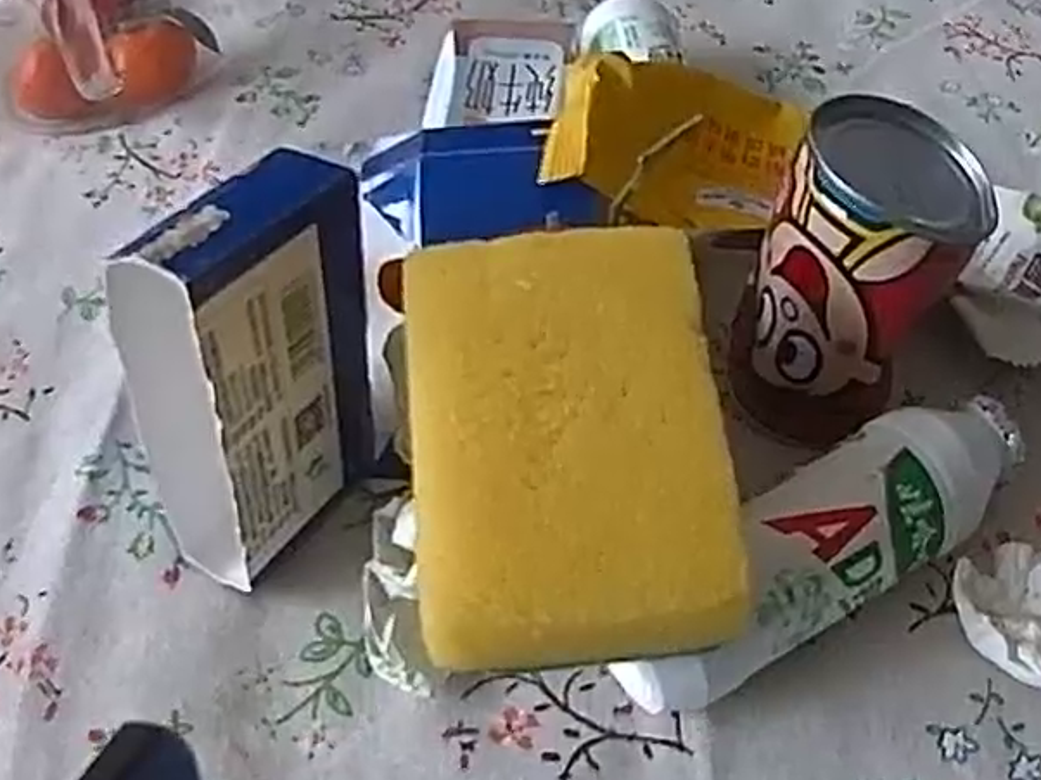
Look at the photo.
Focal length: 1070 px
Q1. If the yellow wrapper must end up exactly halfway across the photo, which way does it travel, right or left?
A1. Left.

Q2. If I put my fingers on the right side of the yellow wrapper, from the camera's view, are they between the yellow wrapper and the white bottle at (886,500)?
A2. Yes.

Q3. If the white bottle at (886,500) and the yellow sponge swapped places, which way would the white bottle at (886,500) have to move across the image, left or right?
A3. Left.

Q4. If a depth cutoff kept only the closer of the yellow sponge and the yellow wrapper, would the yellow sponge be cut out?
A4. No.

